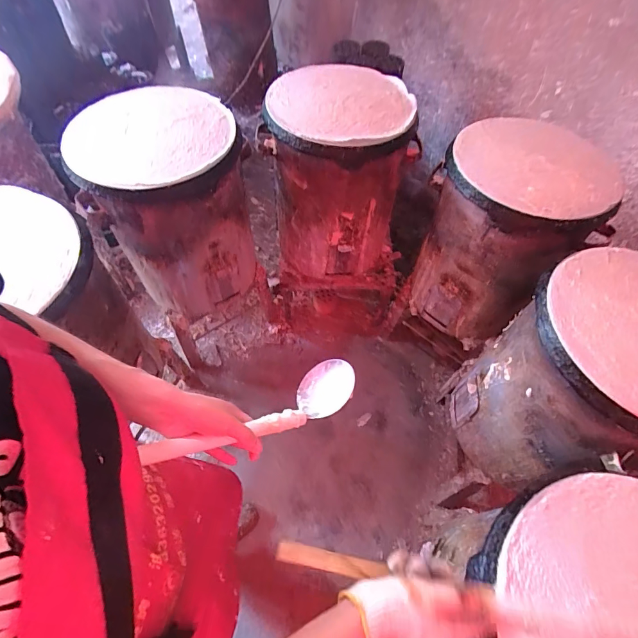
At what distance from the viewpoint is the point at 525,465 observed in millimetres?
879

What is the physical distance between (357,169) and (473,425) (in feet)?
2.377

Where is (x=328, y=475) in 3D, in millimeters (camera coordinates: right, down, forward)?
(32, 545, 1351)

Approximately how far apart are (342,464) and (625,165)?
1455 millimetres

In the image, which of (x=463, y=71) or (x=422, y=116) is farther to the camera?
(x=422, y=116)

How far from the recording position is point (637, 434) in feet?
2.014

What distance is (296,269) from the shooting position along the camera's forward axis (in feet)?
4.534

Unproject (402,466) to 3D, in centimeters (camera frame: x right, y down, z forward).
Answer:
(29.9, 52.5, 138.7)

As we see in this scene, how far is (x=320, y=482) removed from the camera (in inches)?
52.61

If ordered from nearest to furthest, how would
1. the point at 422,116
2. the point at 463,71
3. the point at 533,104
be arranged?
1. the point at 533,104
2. the point at 463,71
3. the point at 422,116

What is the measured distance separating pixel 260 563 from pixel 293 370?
2.083 feet

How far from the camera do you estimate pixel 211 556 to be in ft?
1.978

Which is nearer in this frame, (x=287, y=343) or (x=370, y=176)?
(x=370, y=176)

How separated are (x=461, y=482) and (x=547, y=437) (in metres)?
0.431

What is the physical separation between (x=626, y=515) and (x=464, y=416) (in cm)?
50.8

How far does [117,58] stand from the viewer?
4.873 feet

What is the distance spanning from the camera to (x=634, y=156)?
1343mm

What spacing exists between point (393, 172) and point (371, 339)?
2.622 feet

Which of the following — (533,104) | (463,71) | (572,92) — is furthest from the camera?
(463,71)

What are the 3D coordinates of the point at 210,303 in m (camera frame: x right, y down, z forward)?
(-0.332, -0.048, 1.186)

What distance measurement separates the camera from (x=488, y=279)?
103.4cm

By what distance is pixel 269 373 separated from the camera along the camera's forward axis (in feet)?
4.903

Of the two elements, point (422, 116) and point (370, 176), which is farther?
point (422, 116)
